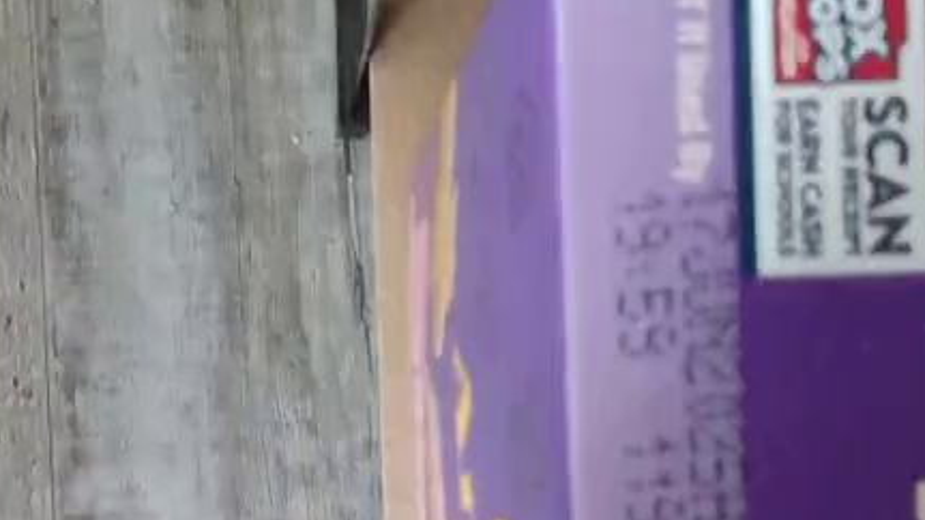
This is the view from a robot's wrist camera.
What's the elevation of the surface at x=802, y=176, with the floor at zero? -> 27.6 centimeters
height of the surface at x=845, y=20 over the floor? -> 27.6 centimeters
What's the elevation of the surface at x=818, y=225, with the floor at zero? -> 27.6 centimeters
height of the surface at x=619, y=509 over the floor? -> 27.4 centimeters
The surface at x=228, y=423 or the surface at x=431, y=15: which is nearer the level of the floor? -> The surface at x=228, y=423
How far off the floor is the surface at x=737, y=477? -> 27.5 centimeters
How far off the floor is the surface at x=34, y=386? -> 0.0 centimeters
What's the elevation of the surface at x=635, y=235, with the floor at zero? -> 27.5 centimeters
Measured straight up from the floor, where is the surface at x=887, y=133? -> 27.6 centimeters
